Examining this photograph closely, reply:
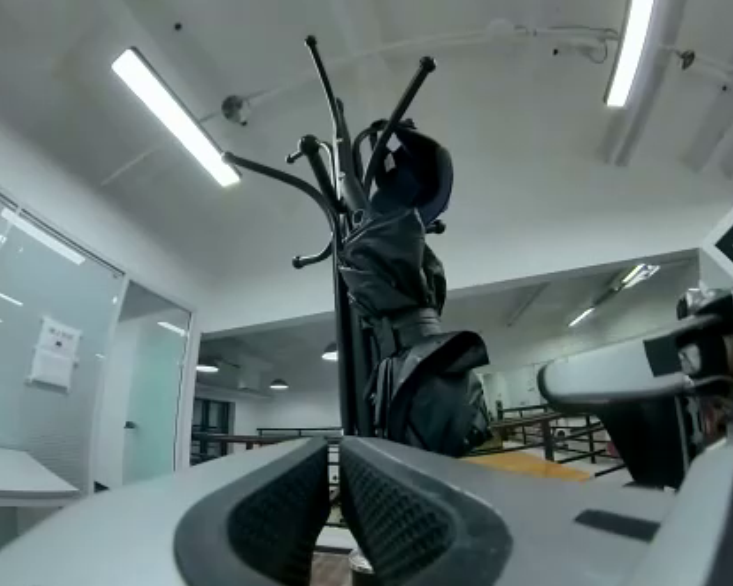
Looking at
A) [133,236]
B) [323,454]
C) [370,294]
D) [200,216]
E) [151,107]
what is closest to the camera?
[323,454]

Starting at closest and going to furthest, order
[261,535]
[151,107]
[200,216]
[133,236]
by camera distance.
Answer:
[261,535] < [151,107] < [133,236] < [200,216]

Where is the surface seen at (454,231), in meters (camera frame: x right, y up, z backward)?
(1.002, 0.707, -2.989)

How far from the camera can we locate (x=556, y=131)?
2.721m

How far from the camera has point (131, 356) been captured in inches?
92.43

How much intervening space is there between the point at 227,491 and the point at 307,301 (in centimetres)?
294.0

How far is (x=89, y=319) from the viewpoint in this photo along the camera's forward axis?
1.656 meters

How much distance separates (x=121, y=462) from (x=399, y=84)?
4.969 metres

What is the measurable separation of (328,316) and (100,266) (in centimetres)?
241.8

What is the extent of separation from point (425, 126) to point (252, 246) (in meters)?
2.612

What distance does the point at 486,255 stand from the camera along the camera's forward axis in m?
2.797

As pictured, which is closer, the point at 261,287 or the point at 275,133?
the point at 275,133

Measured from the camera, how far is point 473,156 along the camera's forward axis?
3.012 metres

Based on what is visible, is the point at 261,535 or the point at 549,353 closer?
the point at 261,535

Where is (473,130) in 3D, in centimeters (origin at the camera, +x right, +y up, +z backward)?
(124.2, 184.7, -273.6)

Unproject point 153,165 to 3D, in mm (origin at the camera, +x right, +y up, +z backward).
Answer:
(-2171, 1372, -2135)

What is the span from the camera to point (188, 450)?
7.690ft

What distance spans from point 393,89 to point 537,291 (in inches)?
146.11

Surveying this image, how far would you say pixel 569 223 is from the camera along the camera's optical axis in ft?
8.961

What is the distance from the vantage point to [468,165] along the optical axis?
3112 millimetres

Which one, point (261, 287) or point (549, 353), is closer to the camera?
point (261, 287)

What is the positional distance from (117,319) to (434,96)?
12.760 feet

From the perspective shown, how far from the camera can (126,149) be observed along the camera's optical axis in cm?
186.8
